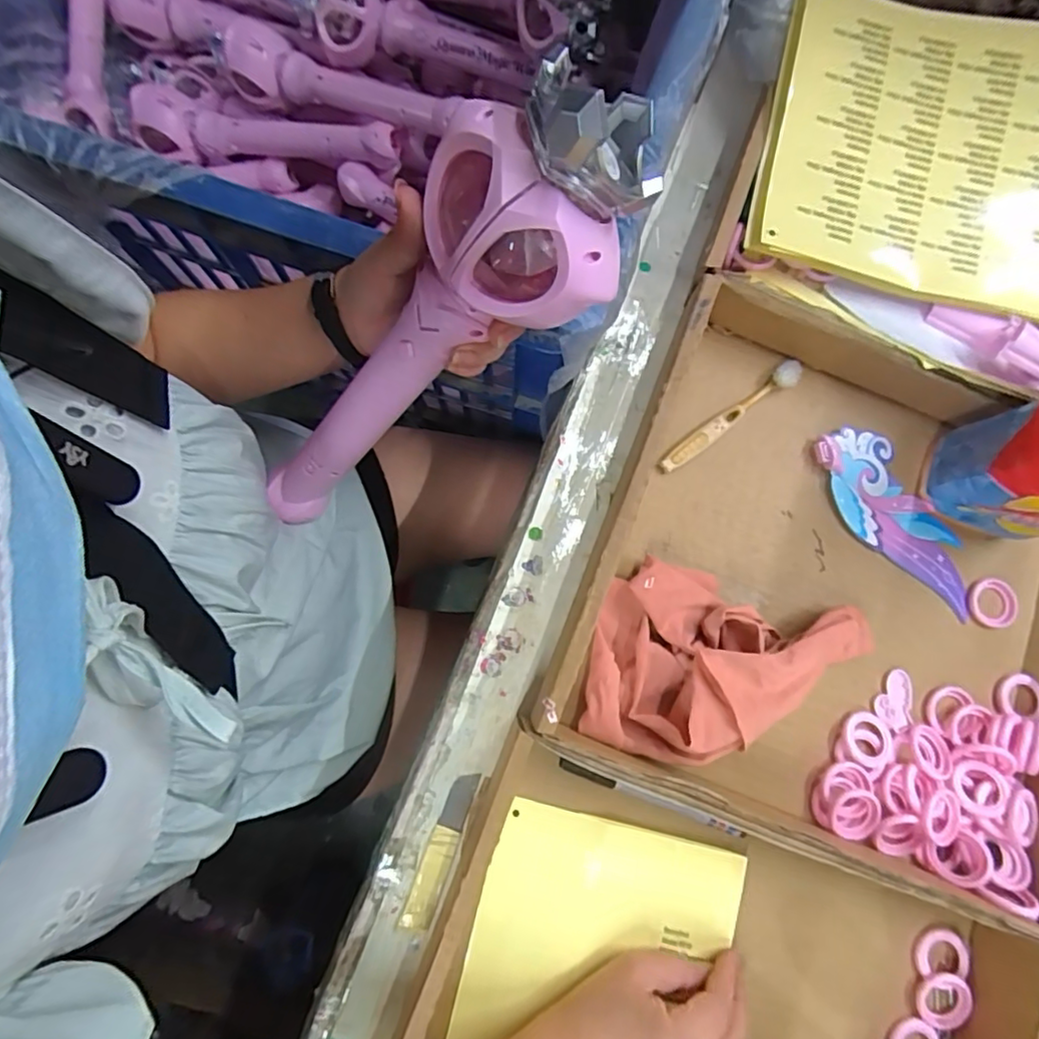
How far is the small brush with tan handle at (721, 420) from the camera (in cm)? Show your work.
Edge pixels: (659, 471), (801, 364)
Actual size ≈ 13.9 cm
Apparent size = √((801 − 659)² + (471 − 364)²) = 178 px
Focal length ≈ 570 px
Distance = focal length × actual size / apparent size = 570 × 13.9 / 178 = 44.5 cm
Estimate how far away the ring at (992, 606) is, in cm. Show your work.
Edge pixels: (992, 577), (992, 629)
Actual size ≈ 4.1 cm
Apparent size = 629 − 577 = 52 px
Distance = focal length × actual size / apparent size = 570 × 4.1 / 52 = 44.9 cm
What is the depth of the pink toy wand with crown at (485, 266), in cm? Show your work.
Edge pixels: (545, 62), (320, 514)
Actual size ≈ 31.0 cm
Apparent size = √((545 − 320)² + (514 − 62)²) = 505 px
Distance = focal length × actual size / apparent size = 570 × 31.0 / 505 = 35.0 cm
